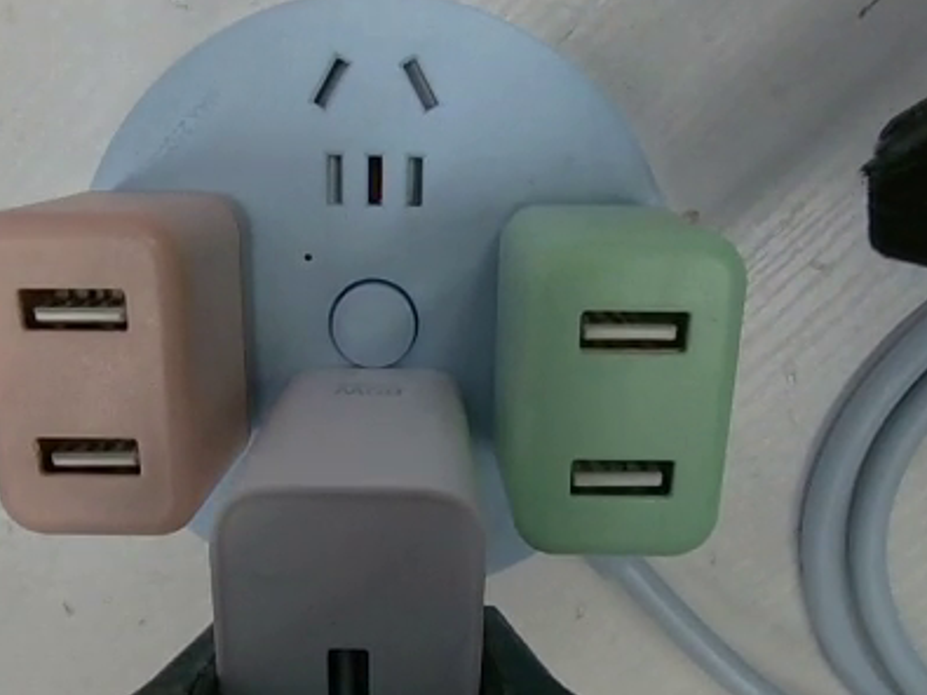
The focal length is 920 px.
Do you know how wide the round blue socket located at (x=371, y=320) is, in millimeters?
Maybe 13 millimeters.
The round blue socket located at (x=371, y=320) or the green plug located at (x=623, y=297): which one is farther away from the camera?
The round blue socket, I'd say.
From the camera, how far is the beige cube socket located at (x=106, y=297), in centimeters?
10.7 centimeters from the camera.
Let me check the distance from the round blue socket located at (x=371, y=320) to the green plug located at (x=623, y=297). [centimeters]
I'd say 5.2 centimeters.
